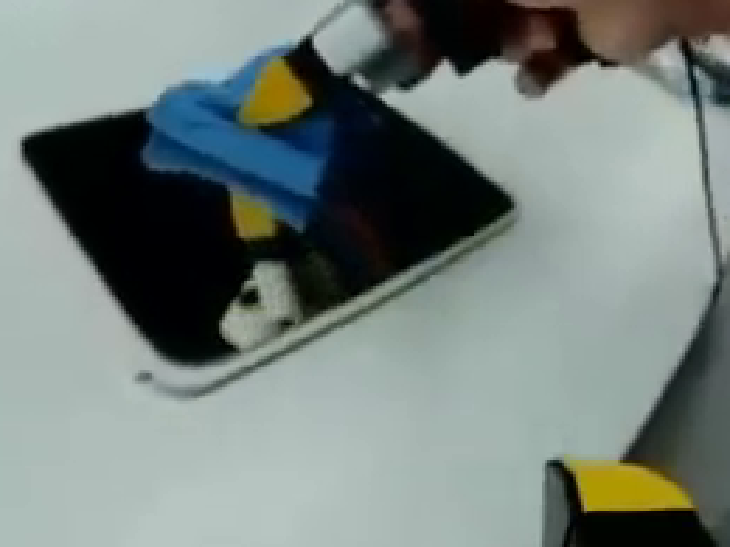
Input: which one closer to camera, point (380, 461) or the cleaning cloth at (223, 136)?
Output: Point (380, 461).
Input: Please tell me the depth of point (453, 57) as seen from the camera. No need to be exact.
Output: 9 inches.
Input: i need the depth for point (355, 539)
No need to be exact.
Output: 7 inches.
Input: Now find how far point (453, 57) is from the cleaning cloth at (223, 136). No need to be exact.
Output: 5 inches.
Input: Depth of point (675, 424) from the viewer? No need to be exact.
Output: 10 inches.
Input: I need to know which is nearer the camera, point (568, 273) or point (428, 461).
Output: Point (428, 461).
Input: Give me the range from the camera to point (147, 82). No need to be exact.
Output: 13 inches.
